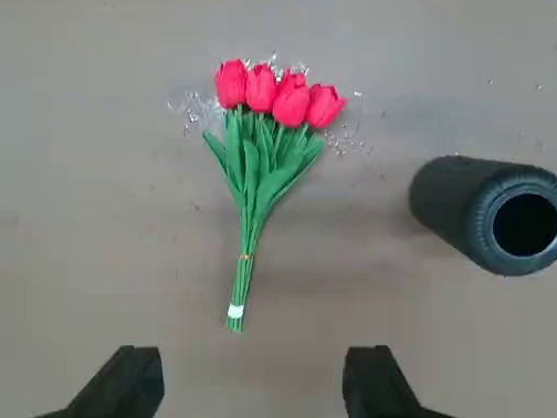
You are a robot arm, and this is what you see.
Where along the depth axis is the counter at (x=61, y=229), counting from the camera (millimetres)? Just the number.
558
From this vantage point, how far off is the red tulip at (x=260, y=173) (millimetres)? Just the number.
512
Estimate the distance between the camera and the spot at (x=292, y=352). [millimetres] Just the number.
571
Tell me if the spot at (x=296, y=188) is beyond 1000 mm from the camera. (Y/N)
N.
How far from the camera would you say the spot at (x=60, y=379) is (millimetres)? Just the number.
594
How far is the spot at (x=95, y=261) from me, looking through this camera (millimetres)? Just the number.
563
